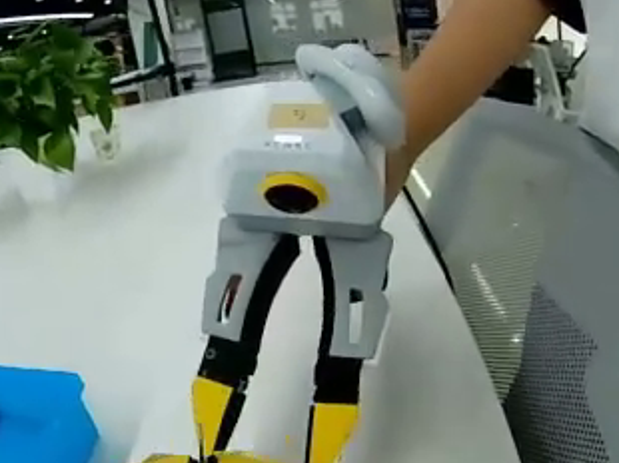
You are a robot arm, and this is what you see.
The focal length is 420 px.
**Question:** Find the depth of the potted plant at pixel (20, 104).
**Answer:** 55.6cm

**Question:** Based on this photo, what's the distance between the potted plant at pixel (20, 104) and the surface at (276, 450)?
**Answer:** 65.8cm

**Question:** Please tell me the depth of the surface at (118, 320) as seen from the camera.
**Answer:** 35.1cm

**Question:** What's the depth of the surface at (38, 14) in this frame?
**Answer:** 402.3cm

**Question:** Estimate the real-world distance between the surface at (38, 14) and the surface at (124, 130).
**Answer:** 462.5cm

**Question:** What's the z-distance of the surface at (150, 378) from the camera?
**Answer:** 28.5cm

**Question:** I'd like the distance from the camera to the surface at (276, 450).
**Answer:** 23.0cm

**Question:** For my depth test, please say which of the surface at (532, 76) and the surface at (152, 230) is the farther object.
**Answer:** the surface at (532, 76)

